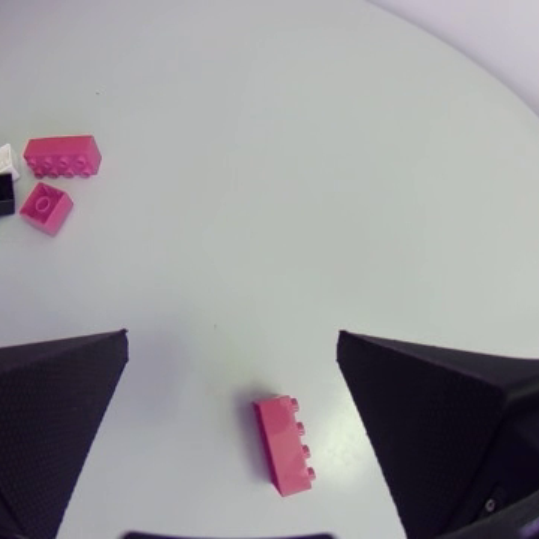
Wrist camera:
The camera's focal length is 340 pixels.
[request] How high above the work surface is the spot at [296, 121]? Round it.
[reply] 0 centimetres
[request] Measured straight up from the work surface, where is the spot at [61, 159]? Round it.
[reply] 3 centimetres
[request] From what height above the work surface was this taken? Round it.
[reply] 23 centimetres
